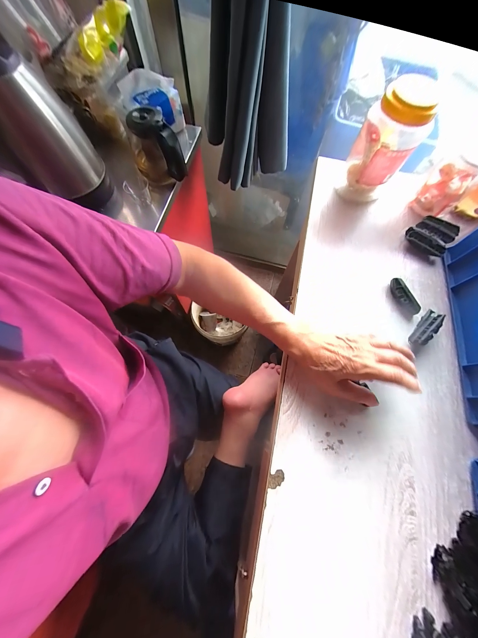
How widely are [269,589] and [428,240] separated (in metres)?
0.612

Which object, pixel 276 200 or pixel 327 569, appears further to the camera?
pixel 276 200

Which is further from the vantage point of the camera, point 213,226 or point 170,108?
point 213,226

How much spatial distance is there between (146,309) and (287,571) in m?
1.043

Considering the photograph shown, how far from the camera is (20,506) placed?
16.0 cm

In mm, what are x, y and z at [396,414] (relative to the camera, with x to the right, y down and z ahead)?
(243, 148, 339)

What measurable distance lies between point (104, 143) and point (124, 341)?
0.667m

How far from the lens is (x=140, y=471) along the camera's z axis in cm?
29.2

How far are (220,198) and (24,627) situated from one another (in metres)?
1.346

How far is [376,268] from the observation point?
427mm

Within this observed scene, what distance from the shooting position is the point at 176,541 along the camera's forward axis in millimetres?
415

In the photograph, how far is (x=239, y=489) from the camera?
45.2 centimetres

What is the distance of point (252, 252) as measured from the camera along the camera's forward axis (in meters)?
1.583

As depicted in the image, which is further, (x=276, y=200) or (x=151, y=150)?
(x=276, y=200)

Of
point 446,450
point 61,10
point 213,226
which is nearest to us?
point 446,450

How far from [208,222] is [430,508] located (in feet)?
4.889

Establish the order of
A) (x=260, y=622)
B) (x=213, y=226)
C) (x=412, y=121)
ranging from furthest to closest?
(x=213, y=226)
(x=412, y=121)
(x=260, y=622)

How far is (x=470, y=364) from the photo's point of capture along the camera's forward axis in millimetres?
346

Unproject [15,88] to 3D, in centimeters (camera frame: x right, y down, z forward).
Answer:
(-37.1, -38.1, 36.3)

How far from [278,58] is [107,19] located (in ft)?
1.518

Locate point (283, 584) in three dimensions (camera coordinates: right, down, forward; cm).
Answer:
(5.6, 33.4, 27.6)

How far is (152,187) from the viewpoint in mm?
586

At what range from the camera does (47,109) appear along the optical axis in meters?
0.398
